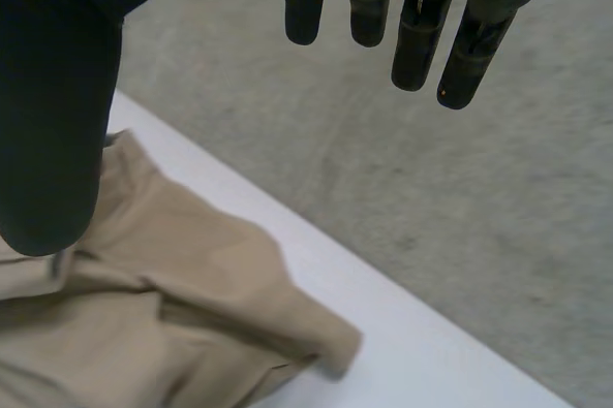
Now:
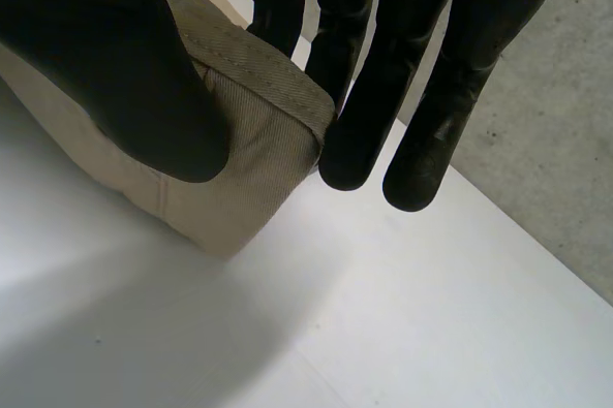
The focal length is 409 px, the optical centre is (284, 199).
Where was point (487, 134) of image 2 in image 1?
[404, 240]
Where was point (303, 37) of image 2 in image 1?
[231, 169]
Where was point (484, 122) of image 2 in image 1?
[399, 229]
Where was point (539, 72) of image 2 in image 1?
[433, 183]
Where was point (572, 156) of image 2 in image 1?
[479, 253]
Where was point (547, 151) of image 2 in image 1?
[457, 250]
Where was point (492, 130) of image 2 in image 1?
[407, 236]
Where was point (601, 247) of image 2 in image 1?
[526, 334]
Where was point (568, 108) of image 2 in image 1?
[465, 212]
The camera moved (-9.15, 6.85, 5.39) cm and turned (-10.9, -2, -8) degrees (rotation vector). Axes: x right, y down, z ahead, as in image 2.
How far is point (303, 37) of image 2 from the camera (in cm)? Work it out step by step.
Match in image 1: (231, 169)
Lens distortion: small
Corrected for the turn = (231, 169) rotated by (10.9, 2, 8) degrees = (254, 83)
Disparity in x = 254 - 303 = -49 px
Pixels from centre = 254 - 284 = -30 px
Depth = (focal length × move right - pixels from centre × move ahead) / disparity = (409 × (-9.15) - (-30) × 5.39) / (-49) = (-3742.35 - (-161.7)) / (-49) = -3580.65 / (-49) = 73.1 cm
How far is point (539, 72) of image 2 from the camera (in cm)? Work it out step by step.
Match in image 1: (433, 183)
Lens distortion: small
Corrected for the turn = (433, 183) rotated by (10.9, 2, 8) degrees = (459, 126)
Disparity in x = 459 - 539 = -80 px
Pixels from centre = 459 - 284 = 175 px
Depth = (focal length × move right - pixels from centre × move ahead) / disparity = (409 × (-9.15) - 175 × 5.39) / (-80) = (-3742.35 - 943.25) / (-80) = -4685.6 / (-80) = 58.6 cm
